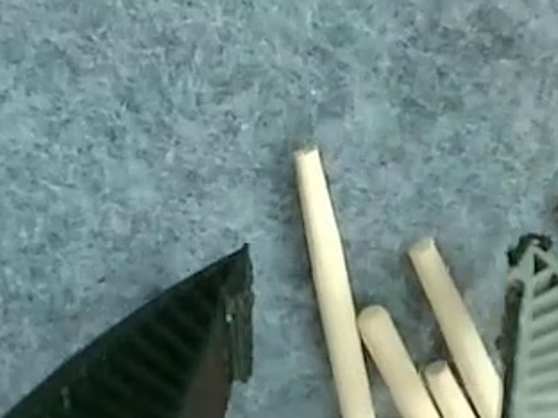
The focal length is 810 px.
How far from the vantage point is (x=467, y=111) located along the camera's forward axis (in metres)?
0.13

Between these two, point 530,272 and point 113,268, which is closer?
point 530,272

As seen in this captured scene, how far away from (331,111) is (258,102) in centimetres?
1.2

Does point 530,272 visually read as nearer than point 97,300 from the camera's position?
Yes

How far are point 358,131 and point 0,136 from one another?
0.06m

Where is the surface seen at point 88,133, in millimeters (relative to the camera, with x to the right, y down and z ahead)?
(-30, -12, 128)

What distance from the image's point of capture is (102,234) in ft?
0.44

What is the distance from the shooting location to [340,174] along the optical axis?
131mm

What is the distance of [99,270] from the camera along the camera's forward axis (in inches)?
5.31

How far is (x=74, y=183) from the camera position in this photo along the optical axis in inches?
5.14

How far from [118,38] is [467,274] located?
69mm

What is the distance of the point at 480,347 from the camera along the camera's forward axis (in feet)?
0.45

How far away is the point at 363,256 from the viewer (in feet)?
0.44

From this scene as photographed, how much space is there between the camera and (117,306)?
13.7 cm

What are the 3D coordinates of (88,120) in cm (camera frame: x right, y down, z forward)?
(-3.0, -1.4, 12.8)

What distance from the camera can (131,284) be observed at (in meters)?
0.14

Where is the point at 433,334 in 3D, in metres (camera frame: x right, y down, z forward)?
(0.026, 0.021, 0.139)

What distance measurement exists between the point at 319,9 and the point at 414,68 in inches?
0.69

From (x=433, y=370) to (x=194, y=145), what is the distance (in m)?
0.06
